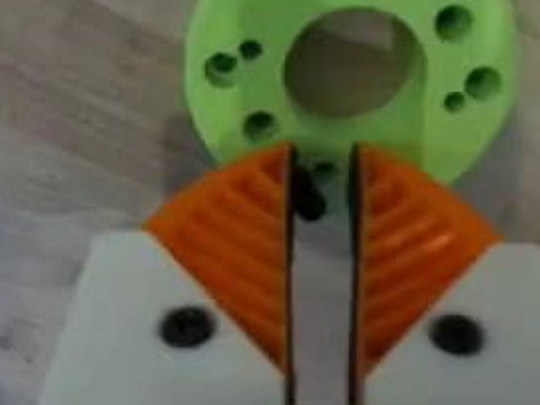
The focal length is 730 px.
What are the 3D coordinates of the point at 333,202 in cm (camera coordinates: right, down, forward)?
(1.9, 0.0, 21.2)

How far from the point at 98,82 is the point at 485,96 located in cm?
11.2

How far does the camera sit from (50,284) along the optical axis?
239 millimetres

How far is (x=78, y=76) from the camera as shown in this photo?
207mm

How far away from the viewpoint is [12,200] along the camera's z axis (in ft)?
0.74

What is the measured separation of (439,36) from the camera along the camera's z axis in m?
0.19

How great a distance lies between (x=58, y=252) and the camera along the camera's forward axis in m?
0.23

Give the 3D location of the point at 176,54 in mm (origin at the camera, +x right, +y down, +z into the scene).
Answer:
(-26, -42, 206)

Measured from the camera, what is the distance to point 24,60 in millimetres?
204

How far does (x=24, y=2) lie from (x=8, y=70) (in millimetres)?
20

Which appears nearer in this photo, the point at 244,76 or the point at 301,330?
the point at 244,76

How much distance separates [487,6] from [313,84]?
0.05m

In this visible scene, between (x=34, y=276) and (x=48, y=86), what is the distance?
64 mm

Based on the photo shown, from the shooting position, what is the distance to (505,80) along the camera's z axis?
0.664 ft

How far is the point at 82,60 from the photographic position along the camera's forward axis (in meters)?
0.20

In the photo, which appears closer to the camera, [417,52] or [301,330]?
[417,52]
